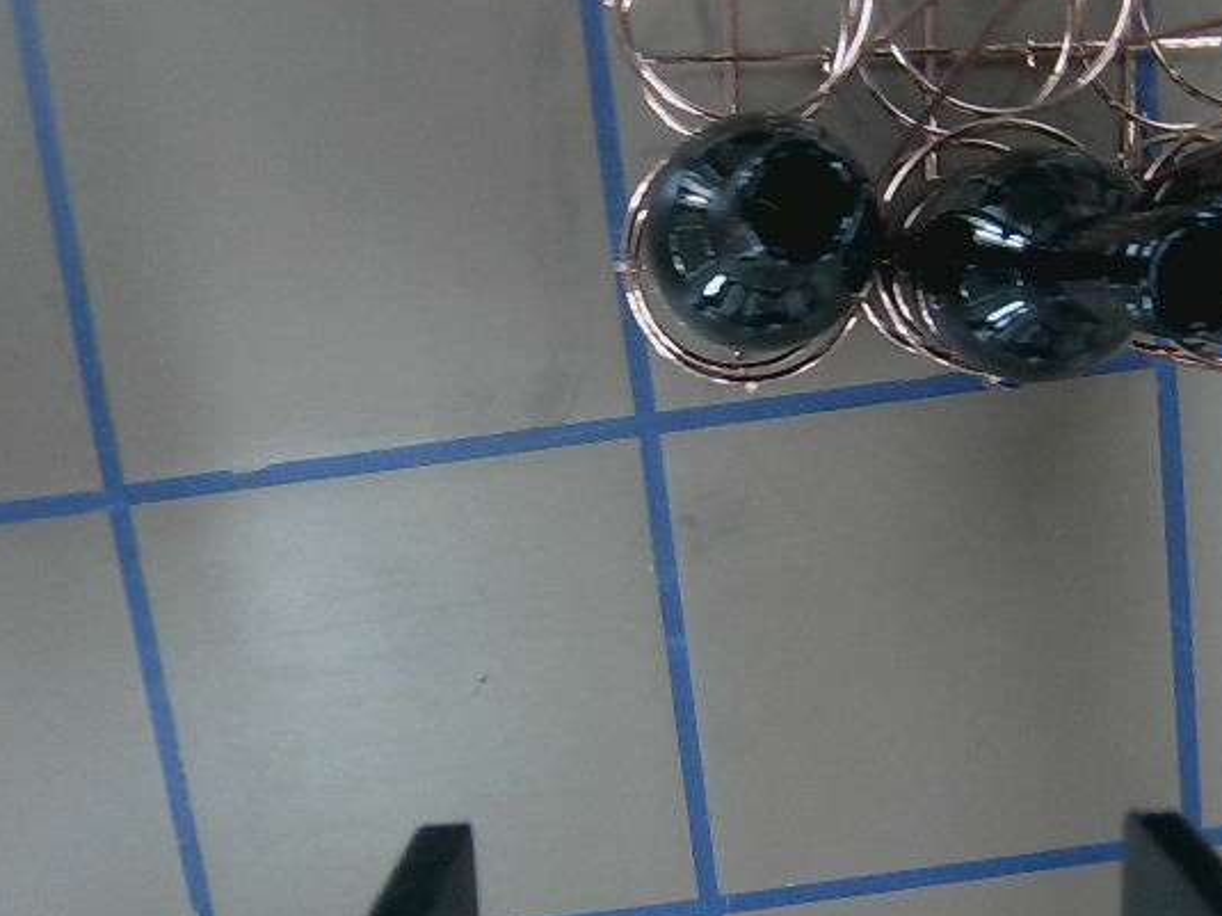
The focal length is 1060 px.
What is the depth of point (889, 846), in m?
0.520
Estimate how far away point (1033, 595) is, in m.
0.502
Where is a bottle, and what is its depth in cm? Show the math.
Location: (796, 268)
Endpoints: (698, 136), (824, 332)
Size in pixels = √((824 - 698)² + (332 - 136)²) = 233 px
True size ≈ 7.0 cm
Distance = focal length · true size / size in pixels = 1060 · 7.0 / 233 = 31.8 cm
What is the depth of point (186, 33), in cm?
45.7
